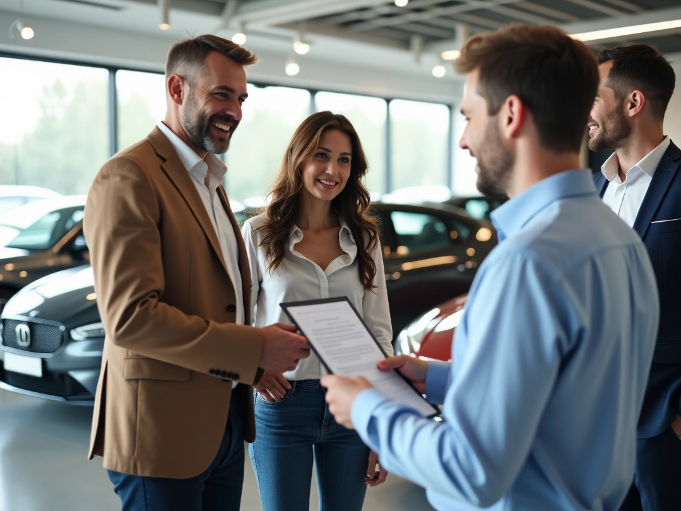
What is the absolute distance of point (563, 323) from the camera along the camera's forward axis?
0.96 m

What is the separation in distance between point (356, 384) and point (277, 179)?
4.24 feet

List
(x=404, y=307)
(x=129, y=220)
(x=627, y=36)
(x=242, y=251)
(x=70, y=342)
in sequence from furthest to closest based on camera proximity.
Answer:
(x=627, y=36) → (x=404, y=307) → (x=70, y=342) → (x=242, y=251) → (x=129, y=220)

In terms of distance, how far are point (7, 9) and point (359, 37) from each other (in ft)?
14.7

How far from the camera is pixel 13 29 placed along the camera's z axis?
7.60 meters

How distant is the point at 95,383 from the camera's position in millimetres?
3821

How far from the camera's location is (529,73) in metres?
1.03

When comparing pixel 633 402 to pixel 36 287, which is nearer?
pixel 633 402

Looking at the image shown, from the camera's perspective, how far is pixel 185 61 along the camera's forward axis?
1.75m

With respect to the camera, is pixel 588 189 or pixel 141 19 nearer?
pixel 588 189

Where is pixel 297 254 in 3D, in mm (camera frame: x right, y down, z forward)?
(-130, -2, 2111)

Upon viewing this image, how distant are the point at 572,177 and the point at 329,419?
115 centimetres

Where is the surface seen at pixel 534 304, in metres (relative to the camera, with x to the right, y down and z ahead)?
(0.26, 0.07, 0.94)

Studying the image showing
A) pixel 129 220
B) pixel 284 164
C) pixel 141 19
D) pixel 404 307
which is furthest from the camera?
pixel 141 19

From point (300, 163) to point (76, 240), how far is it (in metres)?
3.90

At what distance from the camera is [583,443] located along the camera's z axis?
1.02 m

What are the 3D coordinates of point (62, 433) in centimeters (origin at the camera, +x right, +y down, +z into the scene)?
(-161, 103, 403)

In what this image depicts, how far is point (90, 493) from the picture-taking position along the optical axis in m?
3.22

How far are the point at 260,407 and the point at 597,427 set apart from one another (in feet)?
3.86

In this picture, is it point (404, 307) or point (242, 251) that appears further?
point (404, 307)

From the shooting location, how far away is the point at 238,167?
434 inches

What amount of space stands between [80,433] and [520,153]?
3.66 metres

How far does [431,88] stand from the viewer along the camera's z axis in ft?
43.6
